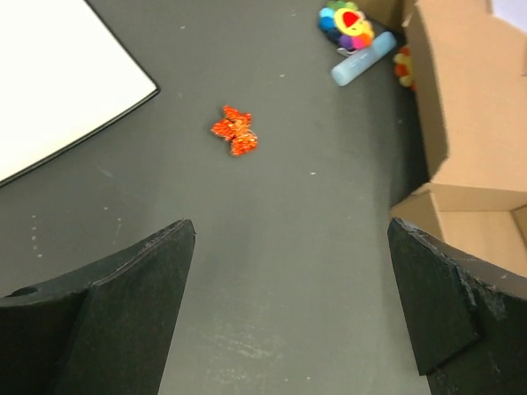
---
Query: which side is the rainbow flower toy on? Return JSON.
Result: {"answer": "right"}
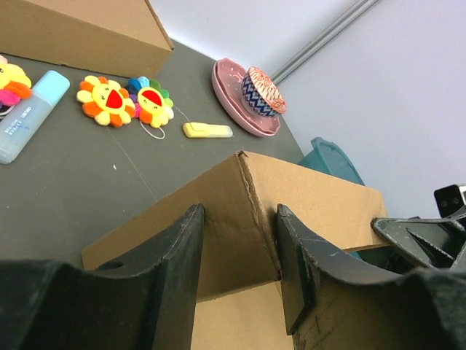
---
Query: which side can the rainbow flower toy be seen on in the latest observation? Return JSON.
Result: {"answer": "left"}
